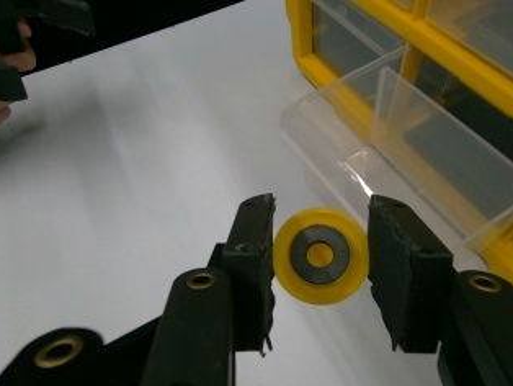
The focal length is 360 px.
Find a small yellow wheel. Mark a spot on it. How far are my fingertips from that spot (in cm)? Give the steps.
Where the fingertips would meet: at (313, 216), depth: about 11.2 cm
Small yellow wheel: at (321, 242), depth: about 8.6 cm
Ahead = object depth - fingertip depth = 8.6 - 11.2 = -2.6 cm
Right of the fingertips: about 0.0 cm
Down from the fingertips: about 0.5 cm
Straight-line distance = sqrt(ahead^2 + right^2 + down^2) = sqrt((-2.6)^2 + 0.0^2 + 0.5^2) = 2.6 cm
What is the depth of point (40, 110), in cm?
37.4
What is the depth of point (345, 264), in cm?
8.7
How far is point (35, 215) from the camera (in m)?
0.302
